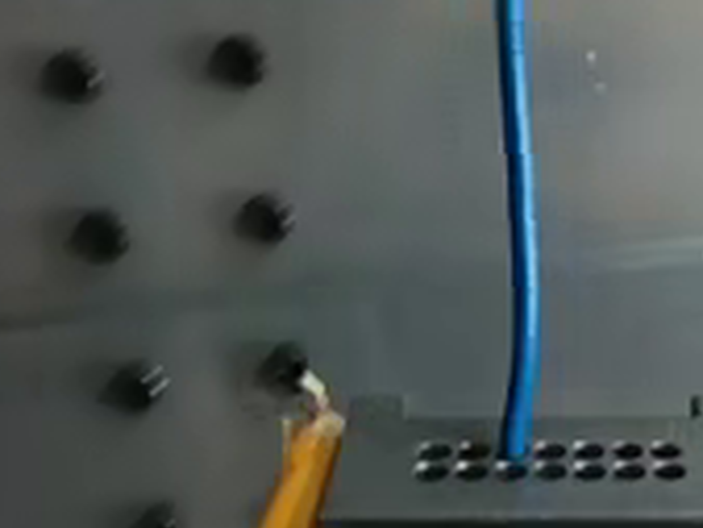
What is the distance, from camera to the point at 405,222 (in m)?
0.242

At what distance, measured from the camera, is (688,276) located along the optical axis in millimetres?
239

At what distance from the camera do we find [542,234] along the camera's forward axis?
0.788 feet

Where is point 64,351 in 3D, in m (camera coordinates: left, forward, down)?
(0.055, 0.252, 0.017)

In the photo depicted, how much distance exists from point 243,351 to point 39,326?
1.53 inches

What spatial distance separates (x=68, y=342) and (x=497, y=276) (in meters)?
0.084

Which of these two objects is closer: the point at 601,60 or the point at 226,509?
the point at 601,60

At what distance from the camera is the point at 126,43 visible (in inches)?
9.53

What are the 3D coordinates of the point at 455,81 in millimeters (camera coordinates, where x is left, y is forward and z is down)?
(-20, 237, -35)

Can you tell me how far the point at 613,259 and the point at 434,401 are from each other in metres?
0.045

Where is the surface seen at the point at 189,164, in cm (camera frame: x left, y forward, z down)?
(3.0, 24.4, -1.9)

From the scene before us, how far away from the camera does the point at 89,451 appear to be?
255 millimetres

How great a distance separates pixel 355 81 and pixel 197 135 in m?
0.032

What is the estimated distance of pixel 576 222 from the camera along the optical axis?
0.239 metres

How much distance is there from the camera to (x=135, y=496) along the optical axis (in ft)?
0.839

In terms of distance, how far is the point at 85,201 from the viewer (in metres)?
0.247

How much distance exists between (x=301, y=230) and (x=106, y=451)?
0.059 meters

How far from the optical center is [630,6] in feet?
0.761

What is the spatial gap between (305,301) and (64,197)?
0.049 m
